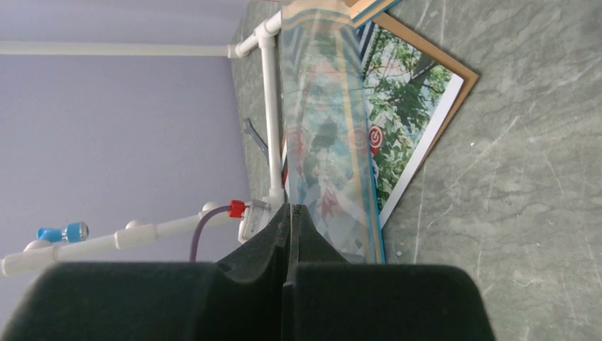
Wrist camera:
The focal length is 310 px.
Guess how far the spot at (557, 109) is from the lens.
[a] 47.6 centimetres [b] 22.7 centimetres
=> [b] 22.7 centimetres
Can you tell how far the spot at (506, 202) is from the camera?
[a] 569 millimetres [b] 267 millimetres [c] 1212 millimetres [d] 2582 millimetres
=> [b] 267 millimetres
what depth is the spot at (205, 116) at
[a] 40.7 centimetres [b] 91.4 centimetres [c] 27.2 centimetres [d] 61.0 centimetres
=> [b] 91.4 centimetres
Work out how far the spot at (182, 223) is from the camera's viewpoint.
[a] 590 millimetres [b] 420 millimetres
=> [a] 590 millimetres
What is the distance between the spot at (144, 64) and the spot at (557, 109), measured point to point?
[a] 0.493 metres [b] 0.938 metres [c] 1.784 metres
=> [b] 0.938 metres
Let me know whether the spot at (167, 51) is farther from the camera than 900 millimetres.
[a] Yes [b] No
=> [b] No
